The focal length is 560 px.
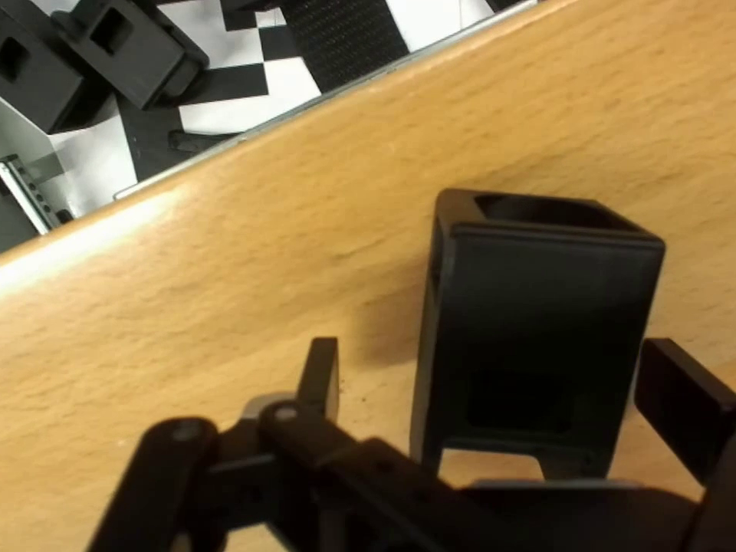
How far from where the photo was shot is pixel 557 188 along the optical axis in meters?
0.15

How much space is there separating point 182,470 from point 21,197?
33.9 centimetres

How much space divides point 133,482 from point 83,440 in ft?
0.36

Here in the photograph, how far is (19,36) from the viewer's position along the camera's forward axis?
1.094 feet

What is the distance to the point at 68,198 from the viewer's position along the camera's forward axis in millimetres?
410

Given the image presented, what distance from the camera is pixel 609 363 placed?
0.12 meters

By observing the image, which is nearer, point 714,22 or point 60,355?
point 714,22

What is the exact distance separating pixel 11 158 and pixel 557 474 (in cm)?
37.7

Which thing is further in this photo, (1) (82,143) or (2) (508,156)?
(1) (82,143)

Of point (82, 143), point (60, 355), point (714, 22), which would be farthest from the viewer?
point (82, 143)

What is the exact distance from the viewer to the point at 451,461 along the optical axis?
0.18 metres

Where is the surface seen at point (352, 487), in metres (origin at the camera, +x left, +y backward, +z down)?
(0.002, -0.087, 0.033)

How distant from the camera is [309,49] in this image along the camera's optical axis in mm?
368

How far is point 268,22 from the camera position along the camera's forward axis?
365 mm

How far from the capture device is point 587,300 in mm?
118

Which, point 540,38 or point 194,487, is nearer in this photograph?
point 194,487

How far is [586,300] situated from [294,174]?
3.32 inches

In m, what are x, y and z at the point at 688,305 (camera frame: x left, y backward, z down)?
(-0.094, -0.163, 0.009)

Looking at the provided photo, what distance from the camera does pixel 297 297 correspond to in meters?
0.17

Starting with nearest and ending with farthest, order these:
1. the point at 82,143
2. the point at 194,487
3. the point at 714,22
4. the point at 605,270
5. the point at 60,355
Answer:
the point at 194,487, the point at 605,270, the point at 714,22, the point at 60,355, the point at 82,143

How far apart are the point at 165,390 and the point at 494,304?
0.12m

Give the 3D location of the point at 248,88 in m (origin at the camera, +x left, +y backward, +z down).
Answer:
(0.080, -0.378, -0.125)
